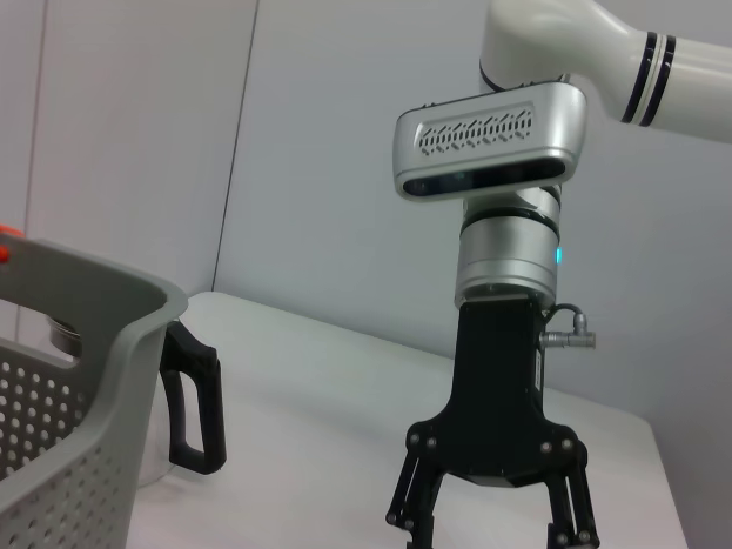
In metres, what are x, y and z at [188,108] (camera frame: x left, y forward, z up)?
(0.194, 0.786, 0.182)

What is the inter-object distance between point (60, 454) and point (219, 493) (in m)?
0.284

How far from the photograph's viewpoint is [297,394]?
0.709 meters

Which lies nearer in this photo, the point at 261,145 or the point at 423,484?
the point at 423,484

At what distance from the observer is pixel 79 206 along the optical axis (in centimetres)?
64.4

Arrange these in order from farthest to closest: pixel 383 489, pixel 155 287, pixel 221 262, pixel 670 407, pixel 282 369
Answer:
pixel 221 262
pixel 670 407
pixel 282 369
pixel 383 489
pixel 155 287

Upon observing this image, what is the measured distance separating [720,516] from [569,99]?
71.2 centimetres

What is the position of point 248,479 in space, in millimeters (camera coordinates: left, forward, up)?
(90, 549, -157)

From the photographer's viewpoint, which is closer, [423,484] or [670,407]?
[423,484]

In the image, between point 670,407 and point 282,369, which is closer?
point 282,369

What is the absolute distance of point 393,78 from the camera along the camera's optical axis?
858 mm

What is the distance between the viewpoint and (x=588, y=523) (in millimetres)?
353

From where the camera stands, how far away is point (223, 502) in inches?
20.22

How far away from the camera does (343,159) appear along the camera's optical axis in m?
0.893

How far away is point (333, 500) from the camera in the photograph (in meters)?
0.545

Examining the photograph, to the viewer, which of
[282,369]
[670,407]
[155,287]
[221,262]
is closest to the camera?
[155,287]

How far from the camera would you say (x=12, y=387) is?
391 millimetres

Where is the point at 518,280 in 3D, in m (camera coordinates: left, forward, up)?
(-0.087, 0.407, -0.003)

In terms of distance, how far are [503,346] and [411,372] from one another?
446 mm

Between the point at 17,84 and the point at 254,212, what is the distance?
42.1 centimetres

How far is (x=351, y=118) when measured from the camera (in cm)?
88.0

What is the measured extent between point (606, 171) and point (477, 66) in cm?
19.0

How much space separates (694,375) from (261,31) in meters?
0.659
